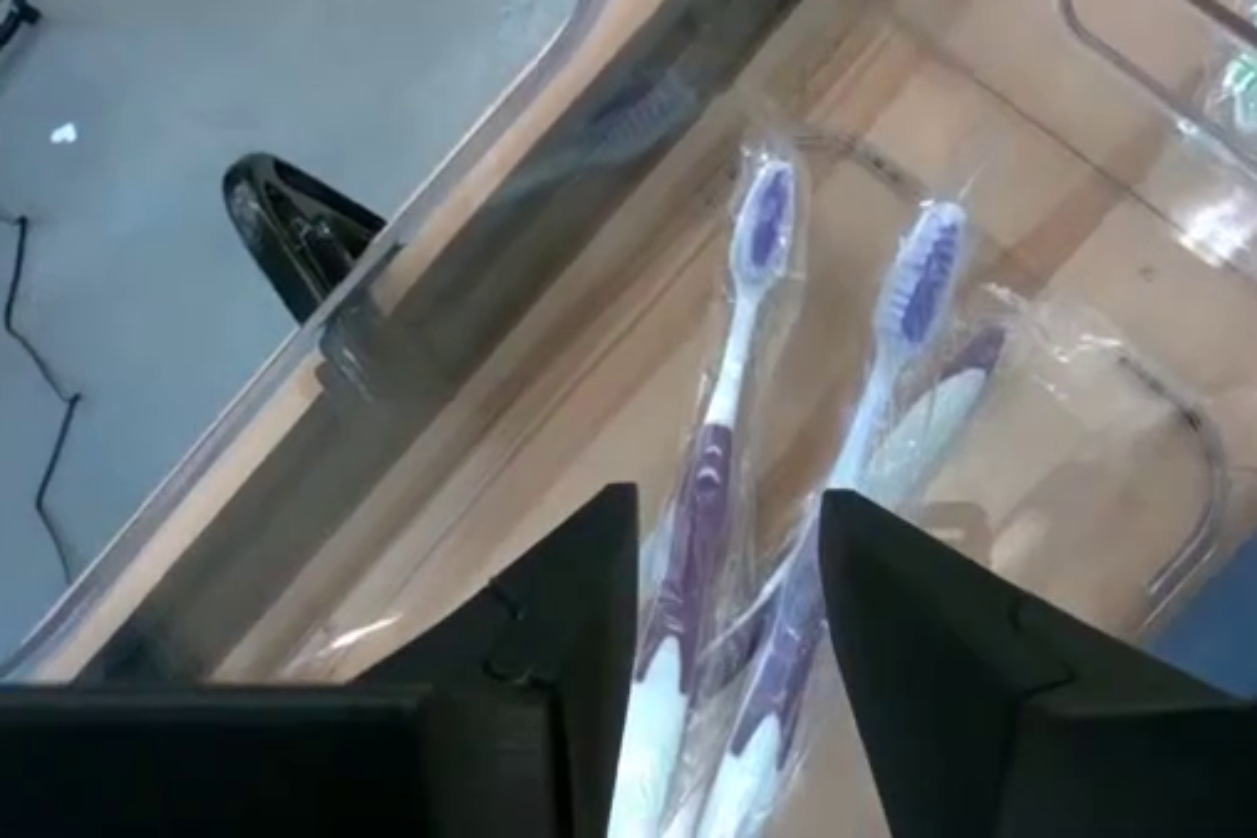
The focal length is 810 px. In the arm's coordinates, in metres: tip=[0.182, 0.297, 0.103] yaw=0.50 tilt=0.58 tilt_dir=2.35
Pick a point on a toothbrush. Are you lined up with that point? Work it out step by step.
Toothbrush: pixel (697, 519)
Where the gripper would land: (767, 549)
Error right in the picture ≈ -0.015 m
Error up in the picture ≈ 0.007 m
Picture right, in the arm's axes = (cos(yaw), sin(yaw)) = (cos(0.50), sin(0.50)) = (0.878, 0.479)
Picture up, in the arm's axes = (-sin(yaw), cos(yaw)) = (-0.479, 0.878)
Move = error right × picture right + error up × picture up = -0.015 × (0.878, 0.479) + 0.007 × (-0.479, 0.878) = (-0.017, -0.001) m
New position = tip + move = (0.182, 0.297) + (-0.017, -0.001) = (0.165, 0.296) m
Length of the move = √((-0.017)² + (-0.001)²) = 0.017 m
Lined up (within 0.02 m)? 0.017 < 0.02, so yes
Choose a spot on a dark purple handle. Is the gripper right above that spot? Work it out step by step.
Dark purple handle: pixel (683, 603)
Where the gripper would land: (767, 549)
Error right in the picture ≈ -0.017 m
Error up in the picture ≈ -0.011 m
Picture right, in the arm's axes = (cos(yaw), sin(yaw)) = (cos(0.50), sin(0.50)) = (0.878, 0.479)
Picture up, in the arm's axes = (-sin(yaw), cos(yaw)) = (-0.479, 0.878)
Move = error right × picture right + error up × picture up = -0.017 × (0.878, 0.479) + (-0.011) × (-0.479, 0.878) = (-0.010, -0.018) m
New position = tip + move = (0.182, 0.297) + (-0.010, -0.018) = (0.172, 0.279) m
Length of the move = √((-0.010)² + (-0.018)²) = 0.021 m
Lined up (within 0.02 m)? 0.021 ≥ 0.02, so no
